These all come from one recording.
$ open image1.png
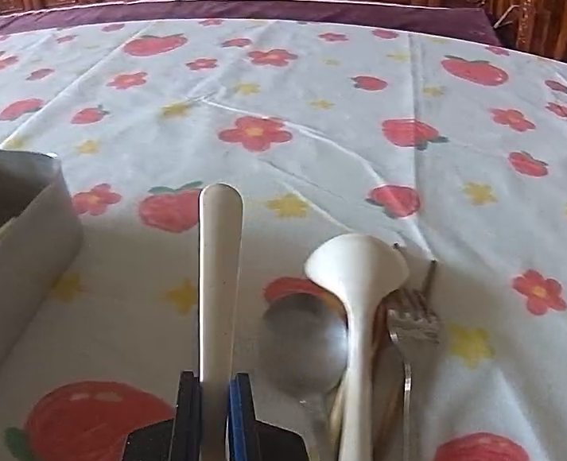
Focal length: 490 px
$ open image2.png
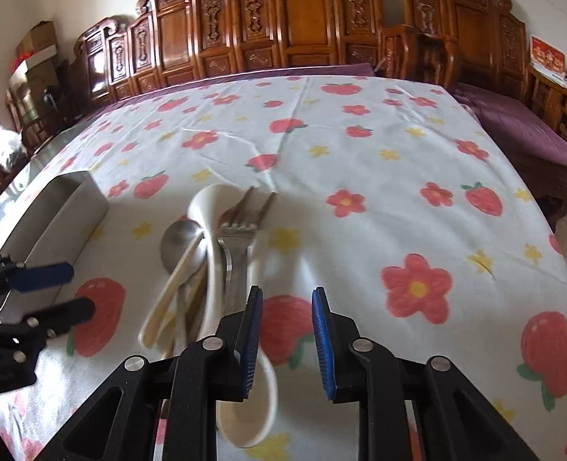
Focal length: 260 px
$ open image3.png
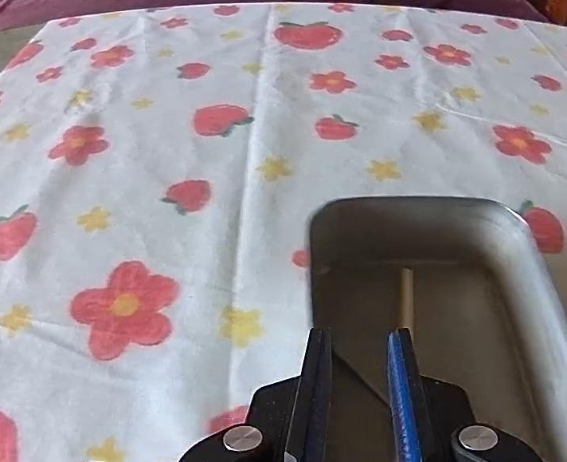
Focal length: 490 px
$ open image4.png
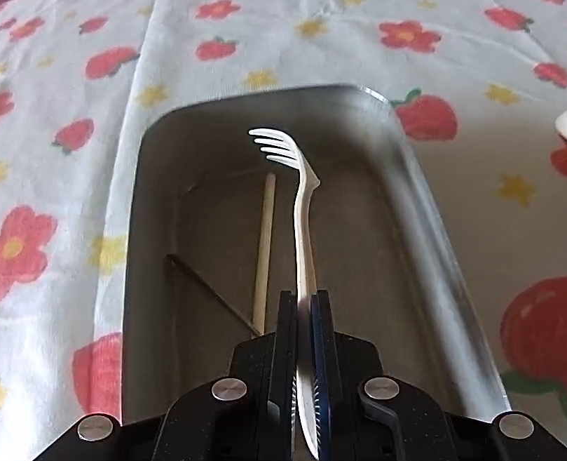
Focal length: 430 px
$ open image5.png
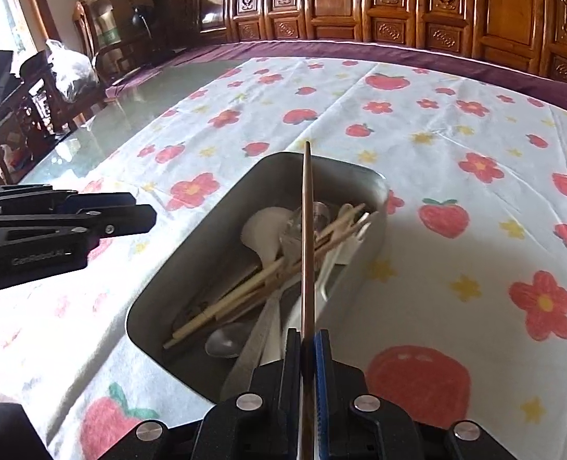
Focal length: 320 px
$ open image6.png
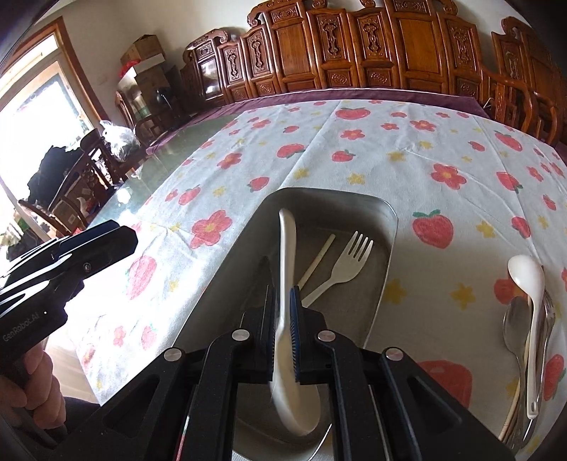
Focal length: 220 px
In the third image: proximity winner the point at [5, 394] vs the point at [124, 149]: the point at [5, 394]
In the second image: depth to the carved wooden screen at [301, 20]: 34.9 inches
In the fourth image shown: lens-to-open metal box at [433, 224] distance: 6.3 inches
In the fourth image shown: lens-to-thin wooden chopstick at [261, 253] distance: 8.5 inches
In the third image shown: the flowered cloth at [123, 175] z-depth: 14.4 inches
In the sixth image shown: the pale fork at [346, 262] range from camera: 7.5 inches
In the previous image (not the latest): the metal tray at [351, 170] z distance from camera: 10.4 inches
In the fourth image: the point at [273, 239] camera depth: 8.7 inches
